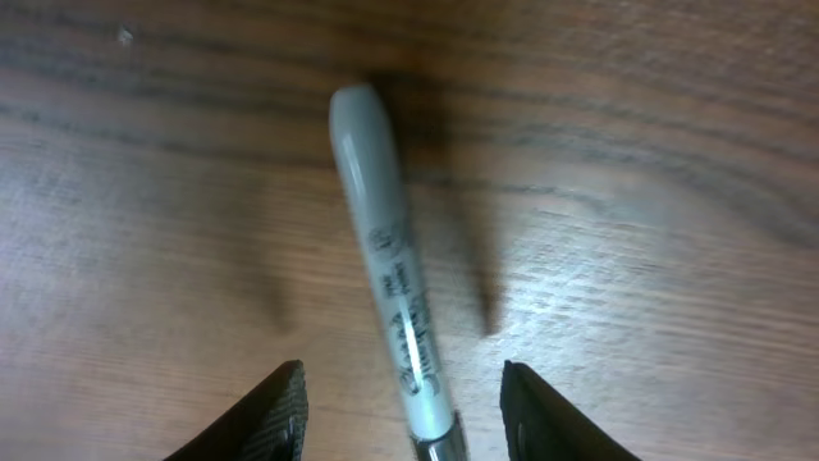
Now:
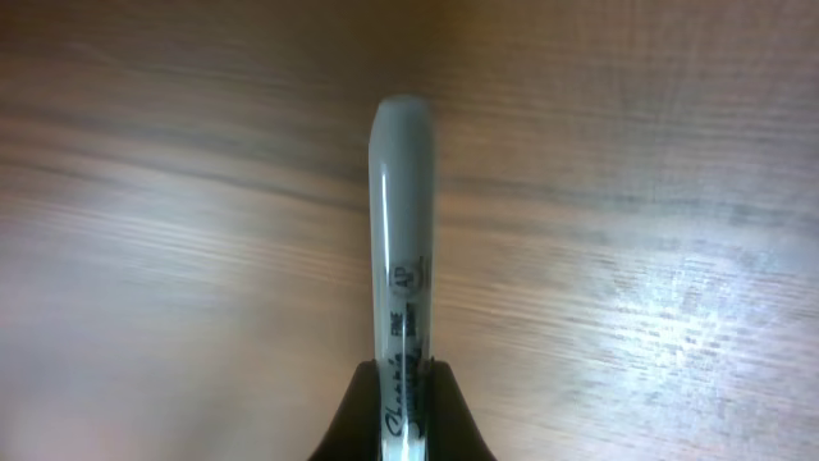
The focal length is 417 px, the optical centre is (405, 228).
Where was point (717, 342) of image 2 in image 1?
[567, 305]
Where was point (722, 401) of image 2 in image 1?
[572, 369]
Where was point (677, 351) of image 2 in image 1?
[530, 317]
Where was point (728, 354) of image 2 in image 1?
[578, 317]
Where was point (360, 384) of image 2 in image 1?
on the gripper
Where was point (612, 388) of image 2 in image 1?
[465, 367]
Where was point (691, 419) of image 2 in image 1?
hidden
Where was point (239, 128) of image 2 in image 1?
out of view
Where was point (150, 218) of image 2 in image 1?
out of view
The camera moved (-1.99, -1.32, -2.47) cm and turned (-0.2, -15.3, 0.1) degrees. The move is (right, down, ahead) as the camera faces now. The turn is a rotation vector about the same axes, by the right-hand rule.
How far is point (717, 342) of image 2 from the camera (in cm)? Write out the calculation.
Match in image 1: (567, 305)
Lens distortion: small
Without the rotation = (567, 305) rotated by (0.2, 15.3, -0.1) degrees = (714, 315)
Shift in y = 315 − 342 = -27 px
Pixels from centre = 315 − 228 = 87 px
Depth = (focal length × move down − pixels from centre × move ahead) ÷ shift = (417 × (-1.32) − 87 × (-2.47)) ÷ (-27) = (-550.44 − (-214.89)) ÷ (-27) = -335.55 ÷ (-27) = 12.4 cm
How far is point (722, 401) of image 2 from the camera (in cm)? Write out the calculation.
Match in image 1: (572, 369)
Lens distortion: small
Without the rotation = (572, 369) rotated by (0.2, 15.3, -0.1) degrees = (721, 390)
Shift in y = 390 − 401 = -11 px
Pixels from centre = 390 − 228 = 162 px
Depth = (focal length × move down − pixels from centre × move ahead) ÷ shift = (417 × (-1.32) − 162 × (-2.47)) ÷ (-11) = (-550.44 − (-400.14)) ÷ (-11) = -150.3 ÷ (-11) = 13.7 cm
